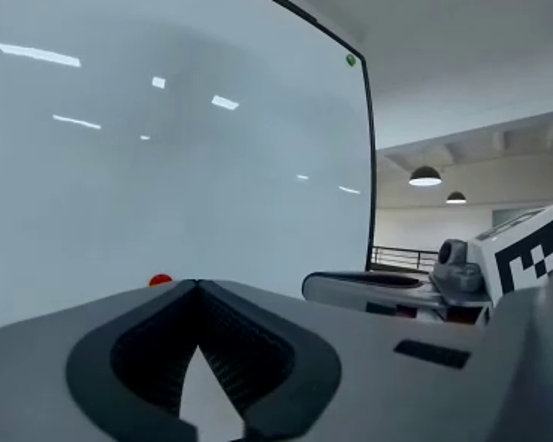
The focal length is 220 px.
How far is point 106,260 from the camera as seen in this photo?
20.9 centimetres

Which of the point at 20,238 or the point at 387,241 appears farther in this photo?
the point at 387,241

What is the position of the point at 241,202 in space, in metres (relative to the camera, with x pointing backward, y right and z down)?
(-0.310, -0.047, -0.025)

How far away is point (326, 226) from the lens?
424mm

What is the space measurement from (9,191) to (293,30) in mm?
538

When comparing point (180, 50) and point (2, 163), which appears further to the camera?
point (180, 50)

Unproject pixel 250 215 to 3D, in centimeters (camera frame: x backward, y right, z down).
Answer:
(-32.1, -3.6, -0.7)

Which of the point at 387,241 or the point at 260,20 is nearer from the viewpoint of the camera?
the point at 260,20

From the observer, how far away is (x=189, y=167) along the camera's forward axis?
0.845 ft

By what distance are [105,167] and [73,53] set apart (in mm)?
157

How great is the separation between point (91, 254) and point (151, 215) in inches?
3.25

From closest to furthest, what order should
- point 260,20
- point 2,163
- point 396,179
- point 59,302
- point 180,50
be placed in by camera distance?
point 2,163 → point 59,302 → point 180,50 → point 260,20 → point 396,179

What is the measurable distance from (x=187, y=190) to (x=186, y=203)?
0.017 metres

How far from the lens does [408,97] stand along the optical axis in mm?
2178

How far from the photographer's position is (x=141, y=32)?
19.2 centimetres

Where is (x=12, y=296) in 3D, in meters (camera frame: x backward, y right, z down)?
(-0.142, -0.272, 0.108)

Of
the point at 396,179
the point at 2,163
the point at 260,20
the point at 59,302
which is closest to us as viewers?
the point at 2,163

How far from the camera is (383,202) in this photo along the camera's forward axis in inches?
184.97

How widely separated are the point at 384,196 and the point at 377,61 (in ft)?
9.339

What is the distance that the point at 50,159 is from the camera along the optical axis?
0.505 ft

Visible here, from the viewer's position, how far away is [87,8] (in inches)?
5.40

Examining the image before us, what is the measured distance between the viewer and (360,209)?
1.613 feet

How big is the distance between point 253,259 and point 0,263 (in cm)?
32.0
